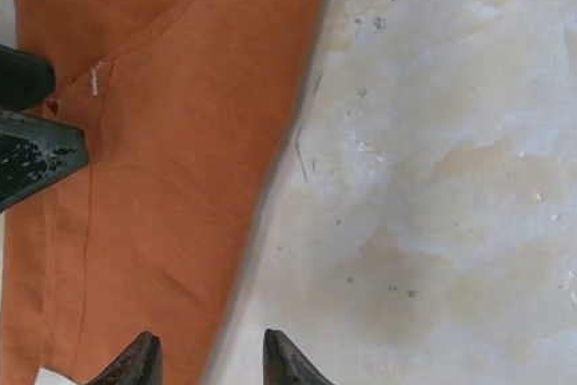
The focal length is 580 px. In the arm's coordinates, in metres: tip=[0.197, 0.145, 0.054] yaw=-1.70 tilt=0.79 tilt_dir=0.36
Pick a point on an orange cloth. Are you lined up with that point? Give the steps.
Orange cloth: pixel (170, 20)
Going straight down, the gripper lands at: (271, 302)
Gap right in the picture ≈ -0.029 m
Gap up in the picture ≈ 0.086 m
Picture right, in the arm's axes = (cos(yaw), sin(yaw)) = (cos(-1.70), sin(-1.70)) = (-0.129, -0.992)
Picture up, in the arm's axes = (-sin(yaw), cos(yaw)) = (0.992, -0.129)
Move = gap right × picture right + gap up × picture up = -0.029 × (-0.129, -0.992) + 0.086 × (0.992, -0.129) = (0.089, 0.018) m
Goal = tip + move = (0.197, 0.145) + (0.089, 0.018) = (0.286, 0.163) m
Distance to move = √(0.089² + 0.018²) = 0.091 m
Lined up (within 0.02 m)? 0.091 ≥ 0.02, so no
